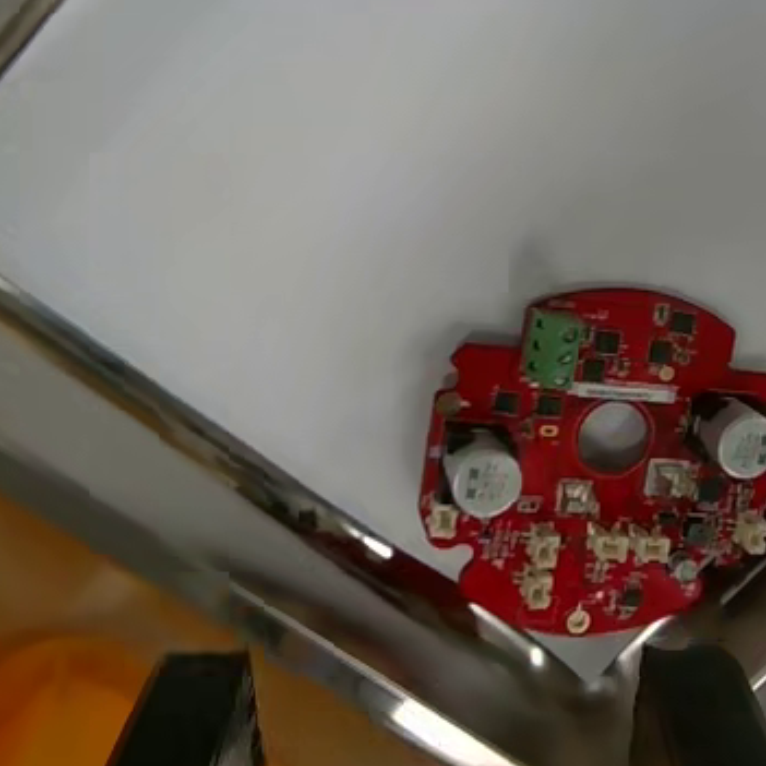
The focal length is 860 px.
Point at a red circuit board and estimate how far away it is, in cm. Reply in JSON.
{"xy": [577, 542], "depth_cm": 21.3}
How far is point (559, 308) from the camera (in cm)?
20.3
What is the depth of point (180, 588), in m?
0.18
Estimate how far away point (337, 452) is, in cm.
20.7
